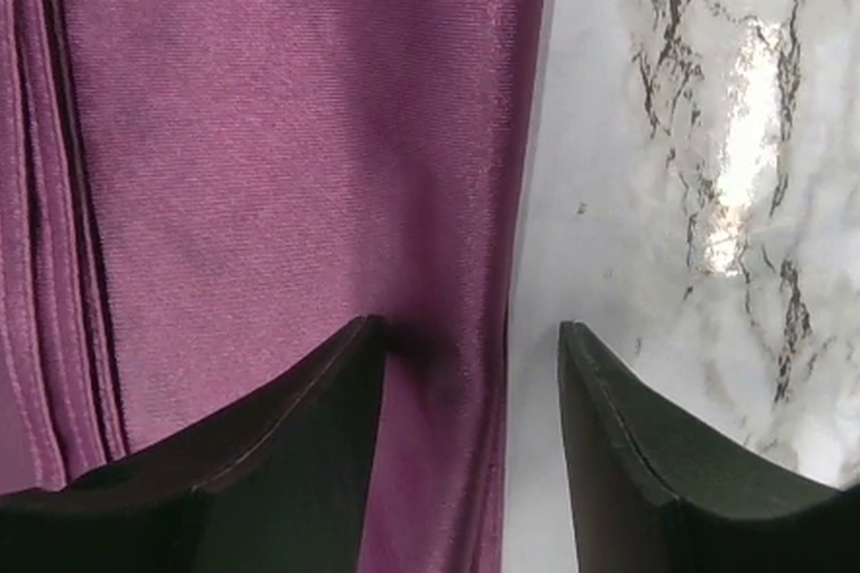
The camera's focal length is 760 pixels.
Is the napkin @ (255,59) still farther away than 0.02 metres along the line the tool tip is pointing? Reply YES or NO. Answer: YES
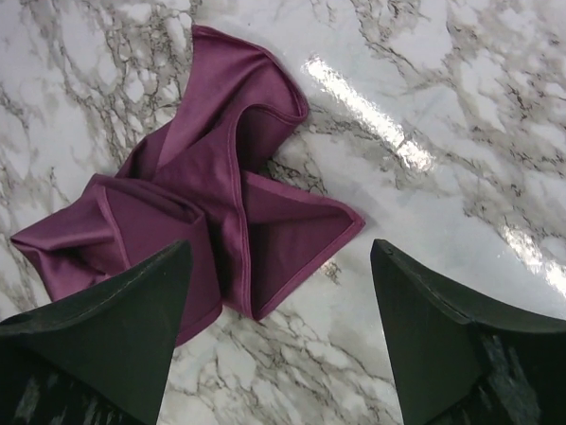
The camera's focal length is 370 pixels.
Is the napkin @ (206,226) still farther away than 0.12 metres along the line the tool tip is pointing? Reply YES or NO. Answer: NO
